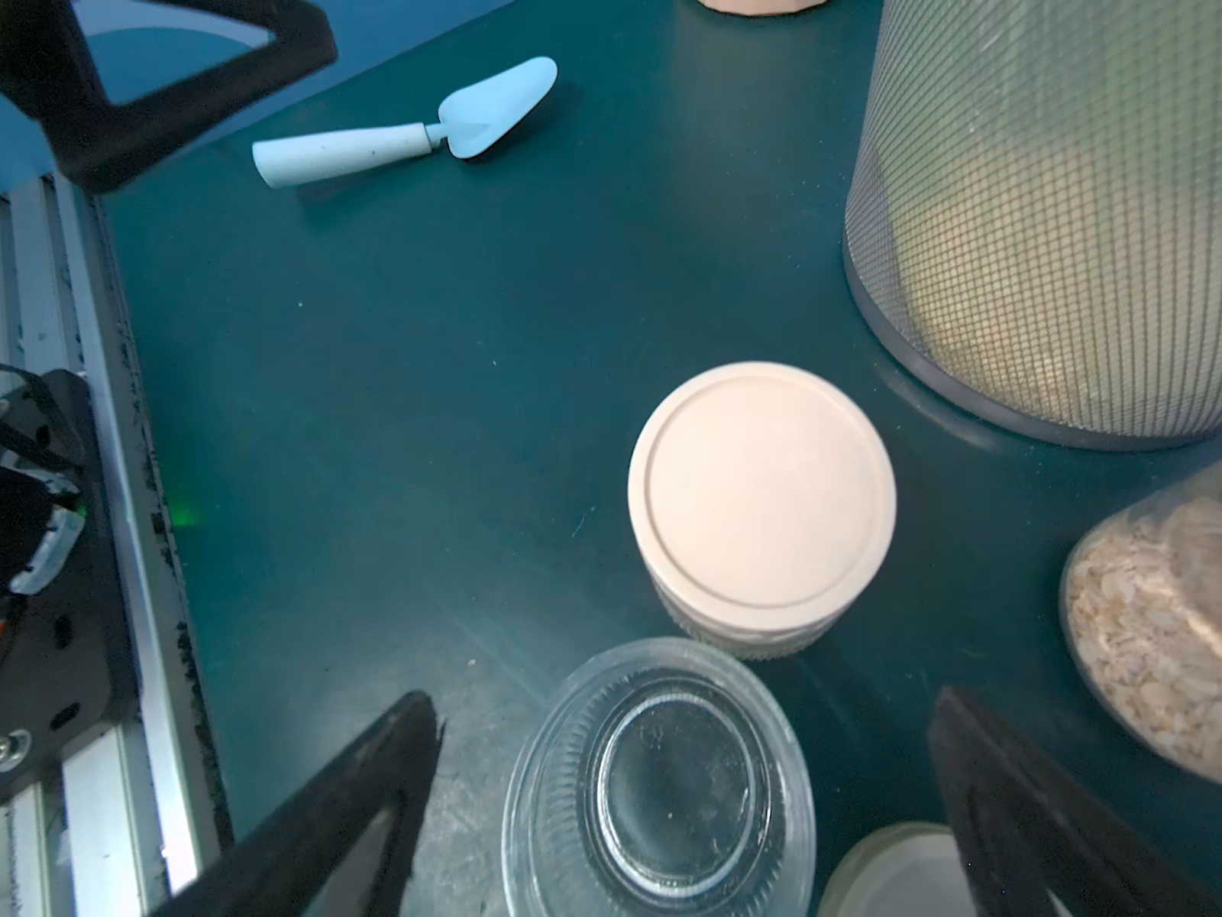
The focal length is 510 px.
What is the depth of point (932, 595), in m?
0.210
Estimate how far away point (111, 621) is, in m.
0.219
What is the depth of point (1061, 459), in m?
0.232
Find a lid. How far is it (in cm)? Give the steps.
Location: (761, 485)
Edge pixels: (631, 466), (893, 527)
Apparent size = √((893 - 631)² + (527 - 466)²) = 269 px
True size ≈ 8.0 cm
Distance = focal length × true size / apparent size = 510 × 8.0 / 269 = 15.2 cm
